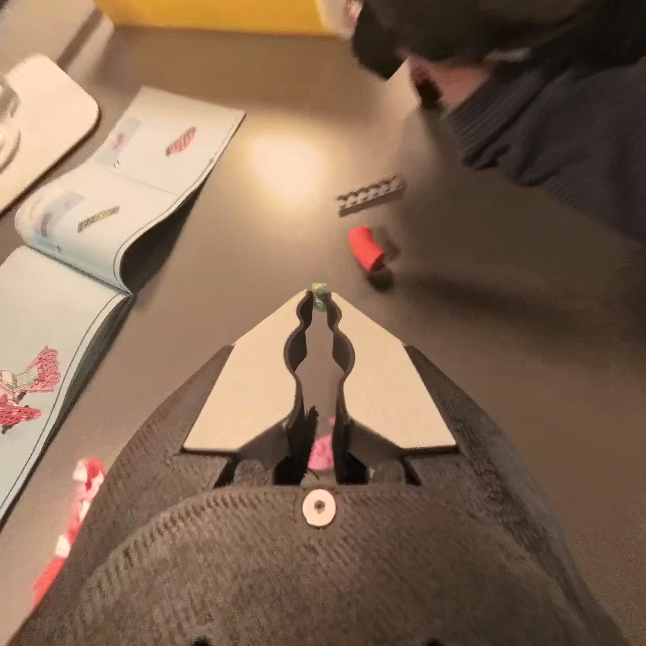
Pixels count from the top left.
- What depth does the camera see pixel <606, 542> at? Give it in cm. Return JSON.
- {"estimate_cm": 13.0}
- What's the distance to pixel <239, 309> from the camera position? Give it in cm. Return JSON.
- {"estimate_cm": 19.3}
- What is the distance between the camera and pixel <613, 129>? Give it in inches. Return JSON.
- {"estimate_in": 5.3}
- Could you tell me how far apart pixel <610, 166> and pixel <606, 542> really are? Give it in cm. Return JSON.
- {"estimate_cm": 18.9}
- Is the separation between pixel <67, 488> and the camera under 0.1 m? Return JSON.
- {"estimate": false}
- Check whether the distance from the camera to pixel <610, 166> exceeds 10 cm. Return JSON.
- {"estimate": true}
